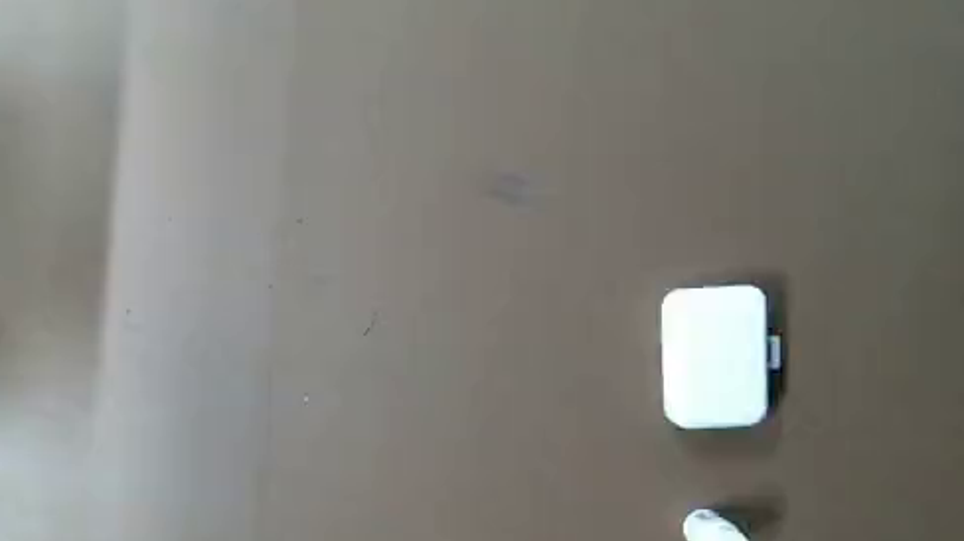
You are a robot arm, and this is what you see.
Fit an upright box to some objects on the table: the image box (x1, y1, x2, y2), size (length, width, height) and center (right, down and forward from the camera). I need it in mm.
- white plastic box: [662, 284, 778, 430], [108, 81, 33], [182, 68, 615] mm

